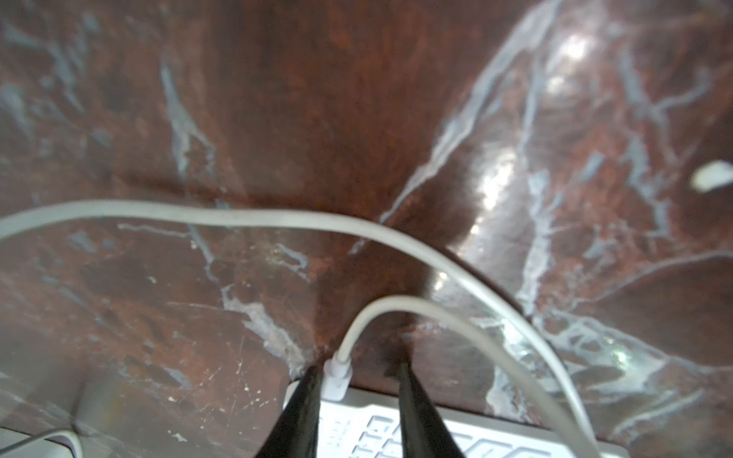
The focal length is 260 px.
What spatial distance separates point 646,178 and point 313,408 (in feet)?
0.32

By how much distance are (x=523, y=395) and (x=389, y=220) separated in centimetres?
8.7

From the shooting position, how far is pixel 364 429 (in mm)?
114

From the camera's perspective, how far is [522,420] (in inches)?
4.12

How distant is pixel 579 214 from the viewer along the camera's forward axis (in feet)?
0.18

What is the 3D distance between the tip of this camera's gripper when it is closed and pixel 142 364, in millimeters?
95

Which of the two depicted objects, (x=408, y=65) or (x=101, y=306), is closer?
(x=408, y=65)

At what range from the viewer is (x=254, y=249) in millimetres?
70

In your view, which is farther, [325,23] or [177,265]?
[177,265]

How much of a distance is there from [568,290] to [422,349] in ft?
0.15

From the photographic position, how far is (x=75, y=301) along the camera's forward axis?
91mm

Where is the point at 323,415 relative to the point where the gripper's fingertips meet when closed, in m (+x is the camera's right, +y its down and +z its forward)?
(-0.015, 0.022, 0.013)

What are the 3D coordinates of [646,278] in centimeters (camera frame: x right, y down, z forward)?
(7.0, 1.1, 6.2)

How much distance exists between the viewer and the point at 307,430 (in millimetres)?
71

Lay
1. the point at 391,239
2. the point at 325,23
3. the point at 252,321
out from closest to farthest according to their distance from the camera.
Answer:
the point at 325,23, the point at 391,239, the point at 252,321

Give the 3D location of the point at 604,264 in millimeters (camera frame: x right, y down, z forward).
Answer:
(59, 8, 62)

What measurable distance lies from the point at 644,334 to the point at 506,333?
36mm

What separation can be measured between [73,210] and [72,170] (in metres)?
0.01

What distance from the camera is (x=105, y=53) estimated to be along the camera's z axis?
0.05 meters

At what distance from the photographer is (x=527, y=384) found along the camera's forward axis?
3.58 inches

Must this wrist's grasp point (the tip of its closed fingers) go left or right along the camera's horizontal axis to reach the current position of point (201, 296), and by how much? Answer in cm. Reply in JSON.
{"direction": "left", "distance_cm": 5.1}

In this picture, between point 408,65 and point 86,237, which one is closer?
point 408,65

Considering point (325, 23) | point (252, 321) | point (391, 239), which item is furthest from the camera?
point (252, 321)

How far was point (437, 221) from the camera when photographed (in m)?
0.06

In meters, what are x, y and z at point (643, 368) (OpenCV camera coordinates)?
(0.089, 0.040, 0.080)

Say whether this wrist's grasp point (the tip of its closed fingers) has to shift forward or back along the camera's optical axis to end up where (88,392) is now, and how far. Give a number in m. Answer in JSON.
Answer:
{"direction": "forward", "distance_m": 0.038}

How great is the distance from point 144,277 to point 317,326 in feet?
0.18
